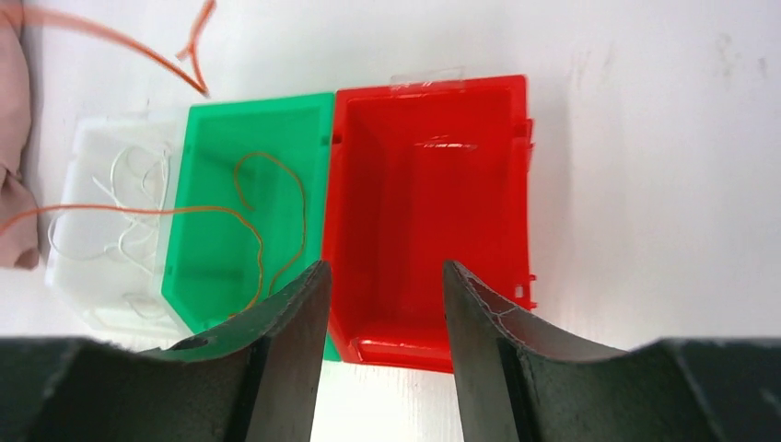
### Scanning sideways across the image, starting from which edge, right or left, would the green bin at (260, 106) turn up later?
right

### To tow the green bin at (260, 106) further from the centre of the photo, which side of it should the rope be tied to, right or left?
left

